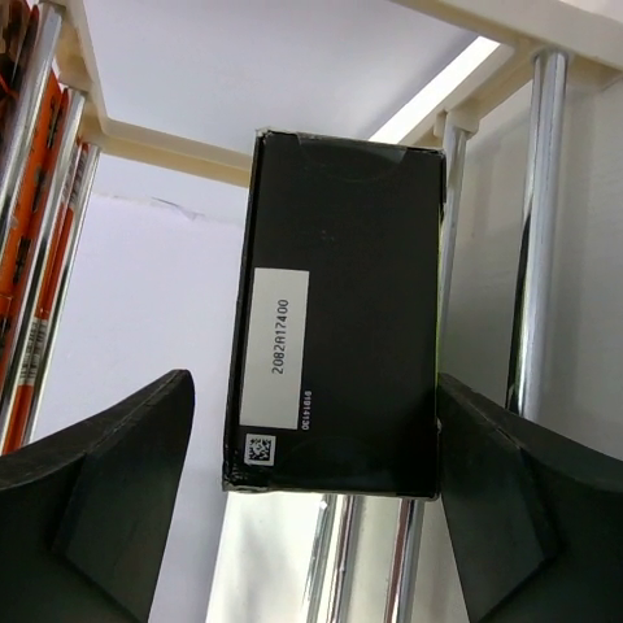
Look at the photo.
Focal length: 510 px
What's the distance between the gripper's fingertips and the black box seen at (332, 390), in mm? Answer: 29 millimetres
